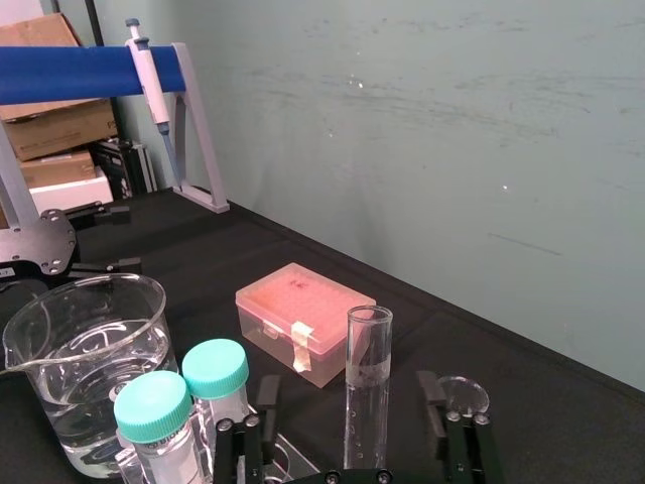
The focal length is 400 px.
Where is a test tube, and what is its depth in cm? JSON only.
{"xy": [153, 405], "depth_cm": 18.5}
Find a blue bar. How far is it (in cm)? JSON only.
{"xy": [36, 75], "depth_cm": 51.3}
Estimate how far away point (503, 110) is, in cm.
61.5
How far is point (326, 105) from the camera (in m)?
0.876
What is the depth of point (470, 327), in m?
0.426
